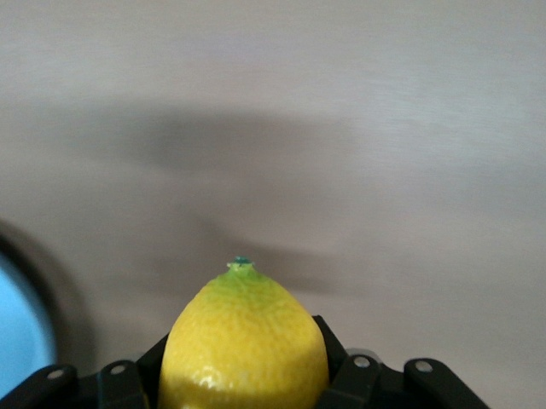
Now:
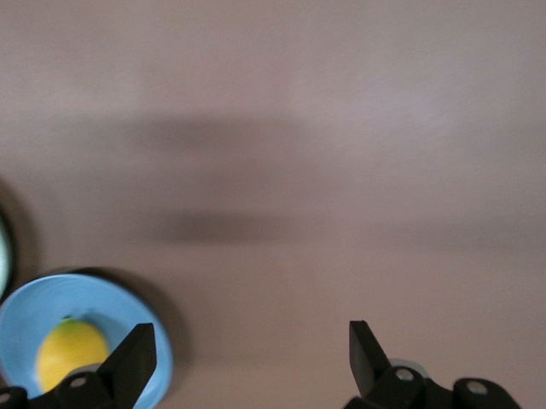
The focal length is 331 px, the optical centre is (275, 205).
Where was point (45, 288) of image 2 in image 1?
out of view
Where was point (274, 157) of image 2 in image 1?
[244, 55]
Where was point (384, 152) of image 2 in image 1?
[431, 68]
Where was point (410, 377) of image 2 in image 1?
on the gripper
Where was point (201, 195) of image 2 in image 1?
[122, 110]
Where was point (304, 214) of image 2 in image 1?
[284, 161]
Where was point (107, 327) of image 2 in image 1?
out of view
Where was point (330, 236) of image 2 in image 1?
[322, 203]
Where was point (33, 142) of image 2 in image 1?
out of view
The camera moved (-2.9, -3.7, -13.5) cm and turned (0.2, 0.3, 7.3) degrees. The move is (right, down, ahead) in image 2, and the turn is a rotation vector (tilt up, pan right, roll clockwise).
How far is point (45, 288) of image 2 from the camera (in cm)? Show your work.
Same point in image 1: out of view, so can't triangulate
Estimated depth ≈ 36.8 cm
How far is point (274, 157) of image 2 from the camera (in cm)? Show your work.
Same point in image 1: (244, 55)
Lens distortion: small
Without the rotation = (244, 55) rotated by (-0.2, -0.3, -7.3) degrees = (224, 62)
Parallax in y = 62 − 157 = -95 px
Pixels from centre = 62 − 205 = -143 px
Depth = (focal length × move down − pixels from centre × move ahead) / parallax = (331 × (-3.7) − (-143) × (-13.5)) / (-95) = (-1224.7 − 1930.5) / (-95) = -3155.2 / (-95) = 33.2 cm
